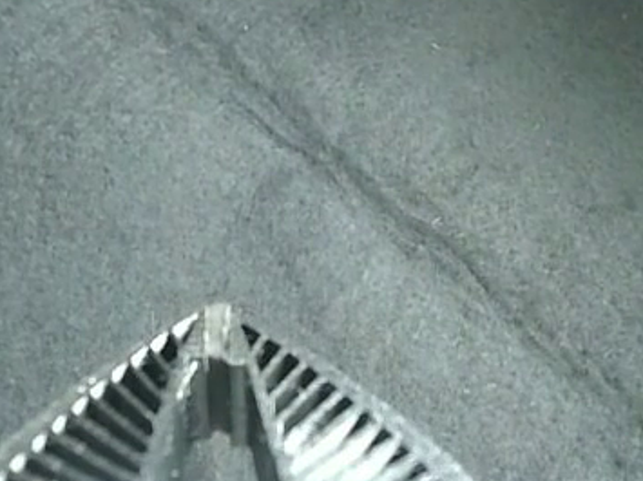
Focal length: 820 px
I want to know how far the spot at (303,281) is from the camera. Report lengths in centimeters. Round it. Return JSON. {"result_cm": 21}
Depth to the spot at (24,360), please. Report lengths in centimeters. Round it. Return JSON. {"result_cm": 18}
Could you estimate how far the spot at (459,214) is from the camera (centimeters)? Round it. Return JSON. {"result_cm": 24}
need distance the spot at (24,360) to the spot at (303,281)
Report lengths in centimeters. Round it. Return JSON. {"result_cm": 7}
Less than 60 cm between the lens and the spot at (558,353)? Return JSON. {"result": true}
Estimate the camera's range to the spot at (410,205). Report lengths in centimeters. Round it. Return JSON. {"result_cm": 23}
